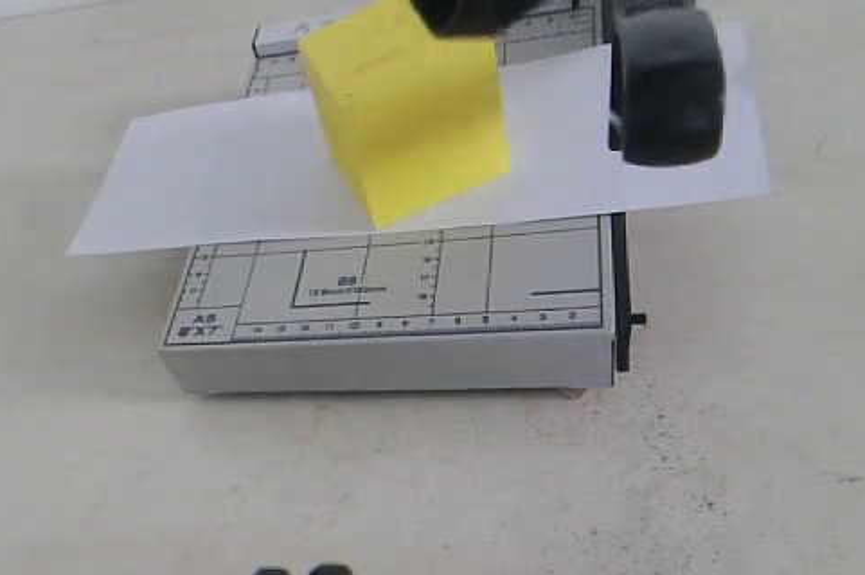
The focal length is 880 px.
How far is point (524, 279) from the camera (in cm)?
33.4
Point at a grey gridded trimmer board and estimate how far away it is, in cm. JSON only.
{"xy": [400, 331], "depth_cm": 33.5}
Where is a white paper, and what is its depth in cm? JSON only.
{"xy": [222, 180], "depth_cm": 42.3}
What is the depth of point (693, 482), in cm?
30.8
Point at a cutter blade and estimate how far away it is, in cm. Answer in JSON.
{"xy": [669, 81], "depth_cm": 17.0}
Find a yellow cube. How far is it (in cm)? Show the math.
Position in the image: (409, 108)
Endpoints: (329, 138), (498, 62)
Size in the image = sqrt((498 - 329)^2 + (138 - 62)^2) = 185 px
Real size: about 7.4 cm
Depth = focal length * real size / size in the image = 880 * 7.4 / 185 = 35.2 cm
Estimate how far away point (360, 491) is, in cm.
34.2
